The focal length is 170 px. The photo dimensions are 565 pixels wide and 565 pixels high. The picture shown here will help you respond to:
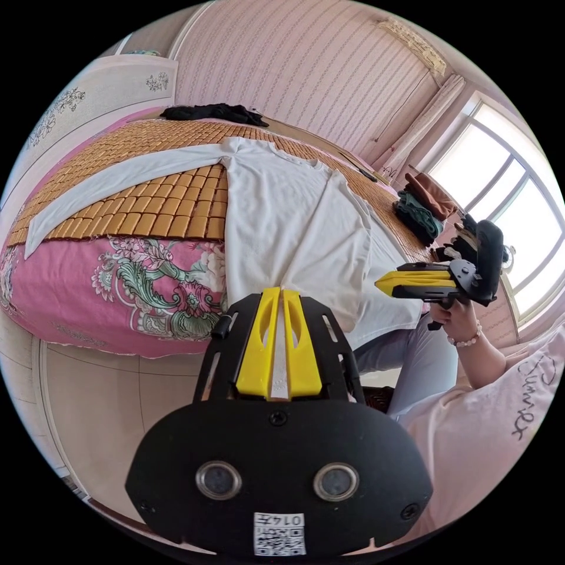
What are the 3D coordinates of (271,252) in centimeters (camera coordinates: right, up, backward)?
(-1.9, 4.7, -21.5)

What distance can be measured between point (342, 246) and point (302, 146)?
78.9 cm

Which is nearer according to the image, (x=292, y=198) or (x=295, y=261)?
(x=295, y=261)

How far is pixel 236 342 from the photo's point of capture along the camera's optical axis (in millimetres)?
77

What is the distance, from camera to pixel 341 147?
1542 mm

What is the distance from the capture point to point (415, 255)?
48.3 cm

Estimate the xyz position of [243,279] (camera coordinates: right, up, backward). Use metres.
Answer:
(-0.048, 0.009, -0.184)

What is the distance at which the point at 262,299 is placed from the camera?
0.354 ft

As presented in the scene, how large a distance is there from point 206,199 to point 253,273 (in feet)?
0.489

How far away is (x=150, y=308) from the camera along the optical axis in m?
0.143

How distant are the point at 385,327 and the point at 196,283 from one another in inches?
13.38

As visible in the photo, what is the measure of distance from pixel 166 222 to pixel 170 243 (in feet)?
0.121

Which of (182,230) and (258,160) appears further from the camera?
(258,160)

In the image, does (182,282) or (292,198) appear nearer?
(182,282)

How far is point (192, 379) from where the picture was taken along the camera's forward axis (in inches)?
19.83

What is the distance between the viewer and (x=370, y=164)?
1749 mm

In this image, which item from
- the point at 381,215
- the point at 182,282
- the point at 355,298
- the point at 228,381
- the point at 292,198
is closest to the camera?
the point at 228,381

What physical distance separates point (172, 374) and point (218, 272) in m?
0.568

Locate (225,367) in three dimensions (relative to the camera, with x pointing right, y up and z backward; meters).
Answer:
(-0.026, -0.035, -0.066)

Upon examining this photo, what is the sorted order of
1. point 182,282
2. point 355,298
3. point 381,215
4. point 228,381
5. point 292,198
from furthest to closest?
point 381,215, point 292,198, point 355,298, point 182,282, point 228,381

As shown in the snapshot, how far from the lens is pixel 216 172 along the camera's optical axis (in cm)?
26.6

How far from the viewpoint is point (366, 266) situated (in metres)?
0.288

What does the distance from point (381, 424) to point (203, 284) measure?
185mm
